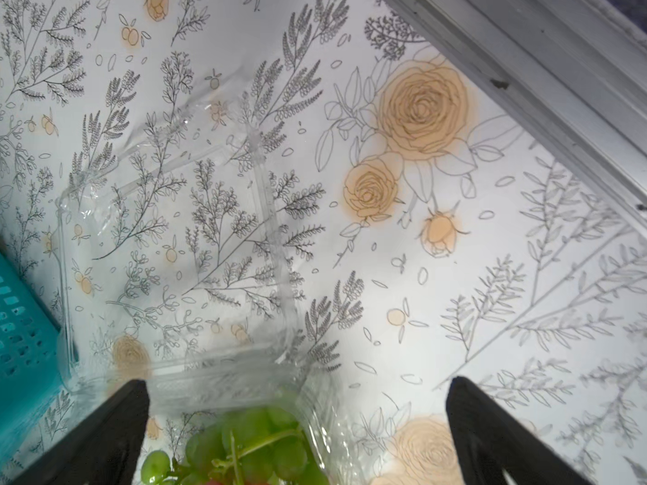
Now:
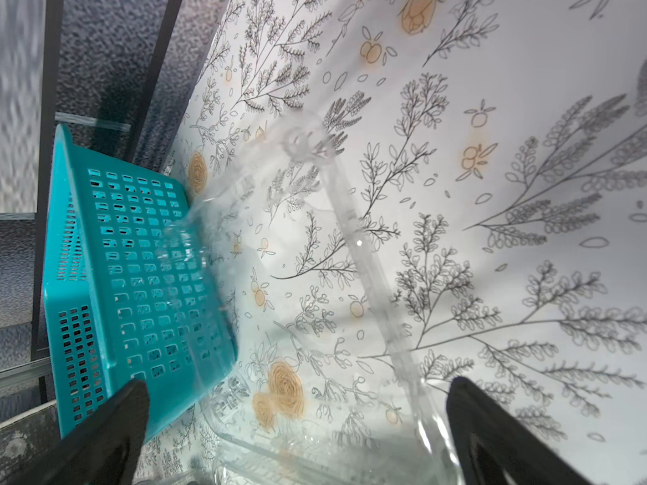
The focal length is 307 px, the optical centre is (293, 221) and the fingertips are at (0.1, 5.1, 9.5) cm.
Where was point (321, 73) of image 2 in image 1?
[93, 56]
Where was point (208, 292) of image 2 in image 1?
[25, 304]
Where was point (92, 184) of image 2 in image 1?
out of view
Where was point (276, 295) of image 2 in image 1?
[101, 276]
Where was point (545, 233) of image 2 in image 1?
[265, 153]
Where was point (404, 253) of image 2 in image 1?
[193, 196]
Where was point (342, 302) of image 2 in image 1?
[159, 255]
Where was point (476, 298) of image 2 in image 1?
[242, 211]
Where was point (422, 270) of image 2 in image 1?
[207, 204]
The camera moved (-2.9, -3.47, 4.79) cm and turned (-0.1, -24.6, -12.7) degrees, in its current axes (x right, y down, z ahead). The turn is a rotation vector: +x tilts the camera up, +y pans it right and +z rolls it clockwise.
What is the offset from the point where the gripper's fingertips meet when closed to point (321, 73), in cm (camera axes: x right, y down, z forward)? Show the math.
Same point in image 1: (93, 56)
Lens distortion: small, but non-square pixels can throw off triangulation
Depth by eye ≈ 18.6 cm
Right of the camera ≈ 1.7 cm
Down from the camera ≈ -8.4 cm
From the fingertips = (right, down, depth) - fingertips = (1.7, -8.4, 18.6) - (0.1, 5.1, 9.5) = (1.6, -13.5, 9.1) cm
Would the fingertips close on that exact spot? no
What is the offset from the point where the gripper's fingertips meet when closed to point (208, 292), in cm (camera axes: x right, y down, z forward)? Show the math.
Same point in image 1: (25, 304)
Lens distortion: small
Corrected for the turn = (25, 304) rotated by (0.1, 24.6, 12.7) degrees = (193, 250)
Disparity in y = 250 - 292 = -42 px
Pixels from centre = 250 - 221 = 29 px
Depth = (focal length × move down - pixels from centre × move ahead) / disparity = (307 × (-3.47) - 29 × 4.79) / (-42) = (-1065.29 - 138.91) / (-42) = -1204.2 / (-42) = 28.7 cm
Right of the camera ≈ -8.0 cm
Down from the camera ≈ 6.2 cm
From the fingertips = (right, down, depth) - fingertips = (-8.0, 6.2, 28.7) - (0.1, 5.1, 9.5) = (-8.1, 1.1, 19.2) cm
Would the fingertips close on that exact spot? no
